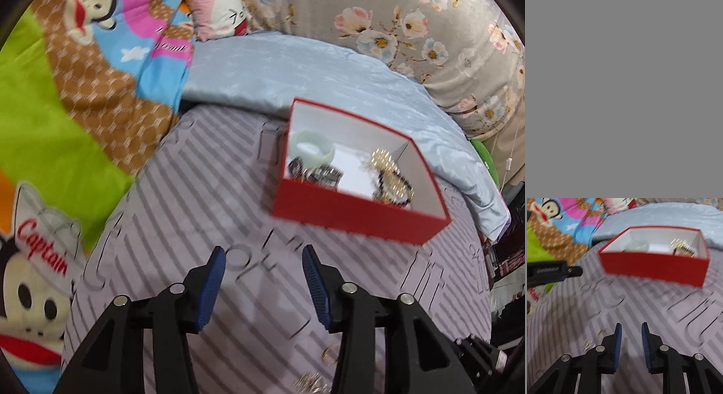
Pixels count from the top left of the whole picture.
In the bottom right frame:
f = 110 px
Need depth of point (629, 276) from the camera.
approx. 0.255 m
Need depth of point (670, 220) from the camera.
approx. 0.409 m
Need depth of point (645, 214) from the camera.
approx. 0.534 m
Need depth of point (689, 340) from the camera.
approx. 0.139 m
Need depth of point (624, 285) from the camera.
approx. 0.244 m
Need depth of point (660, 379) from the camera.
approx. 0.116 m
